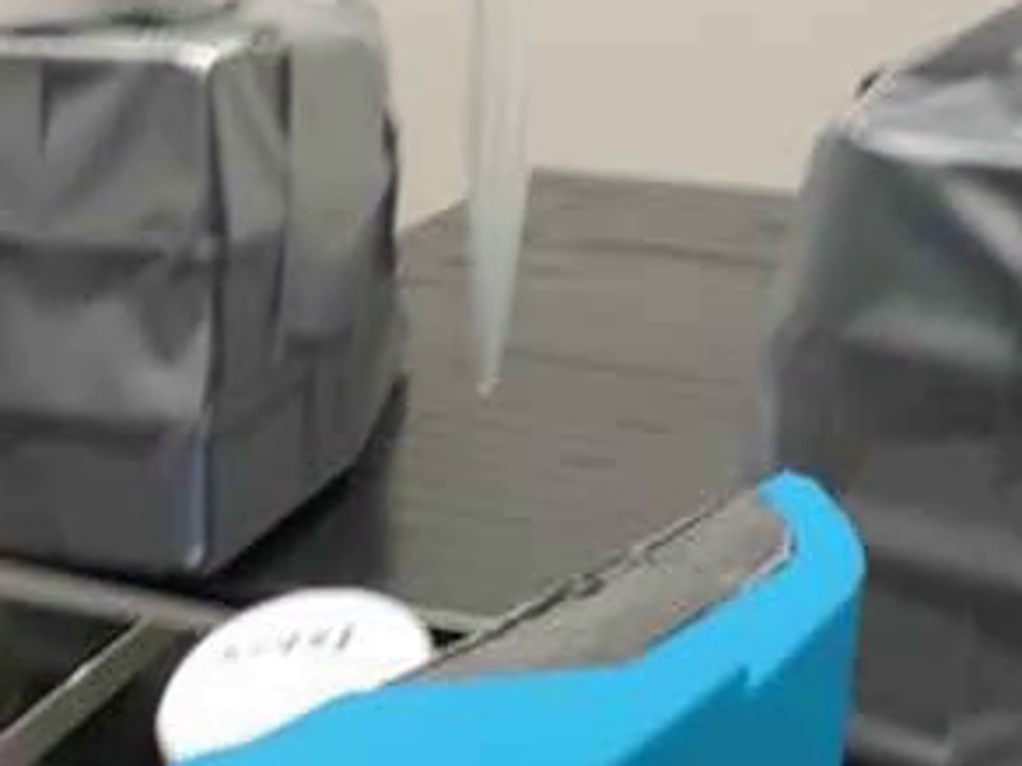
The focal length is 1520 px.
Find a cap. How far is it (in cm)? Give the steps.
Position in the image: (292, 673)
Edge pixels: (160, 712), (405, 608)
Size in pixels = √((405 - 160)² + (712 - 608)²) = 266 px
Physical size ≈ 3.8 cm
Depth = focal length · physical size / size in pixels = 1520 · 3.8 / 266 = 21.7 cm
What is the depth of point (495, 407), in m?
0.451
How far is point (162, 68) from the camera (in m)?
0.302
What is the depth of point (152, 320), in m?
0.313
